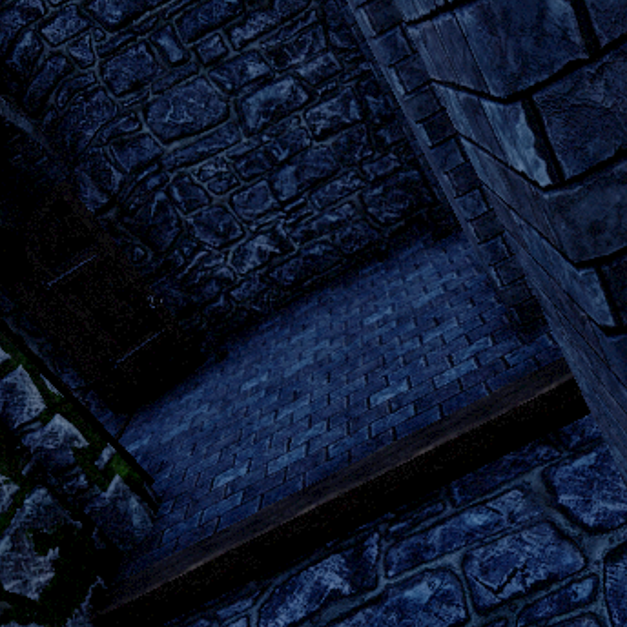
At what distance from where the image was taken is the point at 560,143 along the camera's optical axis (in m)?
1.03

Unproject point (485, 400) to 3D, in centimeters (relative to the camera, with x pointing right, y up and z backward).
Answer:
(117, -58, -377)

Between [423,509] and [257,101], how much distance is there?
199 inches

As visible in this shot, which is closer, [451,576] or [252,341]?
[451,576]

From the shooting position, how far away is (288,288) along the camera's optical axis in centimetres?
785

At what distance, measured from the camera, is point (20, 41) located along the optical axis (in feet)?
22.3

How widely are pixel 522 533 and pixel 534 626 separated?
554mm

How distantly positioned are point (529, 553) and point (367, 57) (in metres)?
5.01

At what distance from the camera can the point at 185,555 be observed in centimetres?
434

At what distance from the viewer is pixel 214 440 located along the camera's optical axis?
5.77 m

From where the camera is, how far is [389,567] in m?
3.59

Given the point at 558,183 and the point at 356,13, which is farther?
the point at 356,13

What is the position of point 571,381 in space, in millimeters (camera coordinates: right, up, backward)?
(1636, -429, -3466)

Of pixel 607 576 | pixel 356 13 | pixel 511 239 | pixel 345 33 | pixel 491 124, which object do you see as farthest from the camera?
pixel 345 33

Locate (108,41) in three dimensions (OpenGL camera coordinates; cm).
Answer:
(-216, 298, -675)

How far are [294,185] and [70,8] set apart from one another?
2935mm

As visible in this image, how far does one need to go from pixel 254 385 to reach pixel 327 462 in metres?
2.11

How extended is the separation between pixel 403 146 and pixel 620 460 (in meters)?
5.48

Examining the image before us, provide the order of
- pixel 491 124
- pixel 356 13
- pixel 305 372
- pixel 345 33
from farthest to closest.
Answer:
pixel 345 33 > pixel 305 372 > pixel 356 13 > pixel 491 124

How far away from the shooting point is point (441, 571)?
3.33 metres

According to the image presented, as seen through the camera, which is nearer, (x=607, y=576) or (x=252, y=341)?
(x=607, y=576)

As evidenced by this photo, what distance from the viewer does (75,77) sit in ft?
22.7

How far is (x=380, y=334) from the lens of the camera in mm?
5636
